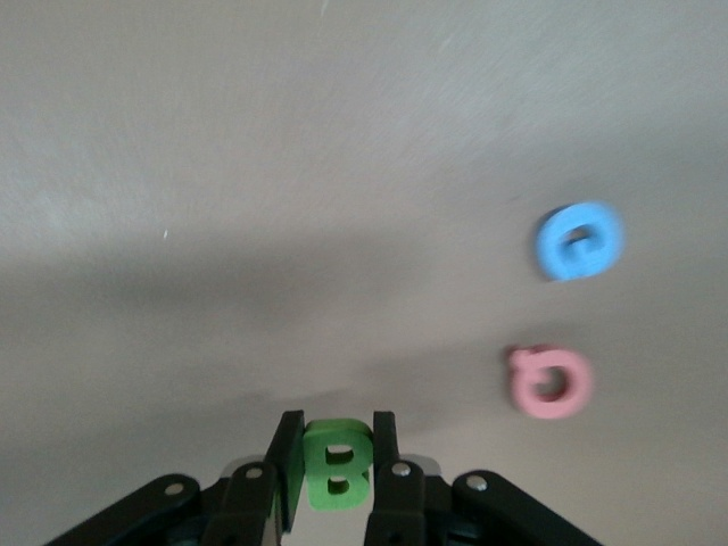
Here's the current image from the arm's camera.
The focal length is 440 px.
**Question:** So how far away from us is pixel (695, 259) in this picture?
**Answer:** around 18.9 centimeters

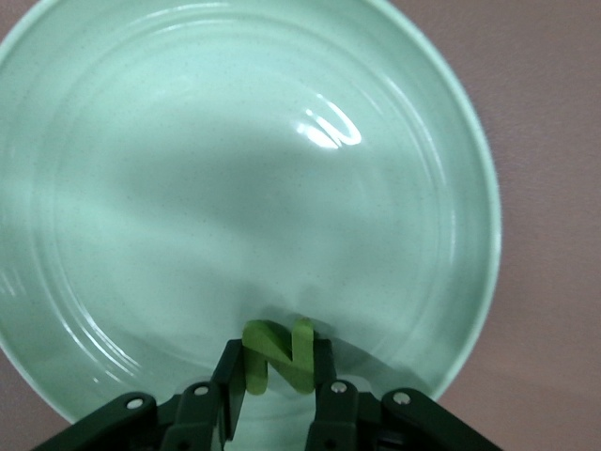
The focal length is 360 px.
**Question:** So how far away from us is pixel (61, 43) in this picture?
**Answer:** around 12.7 centimeters

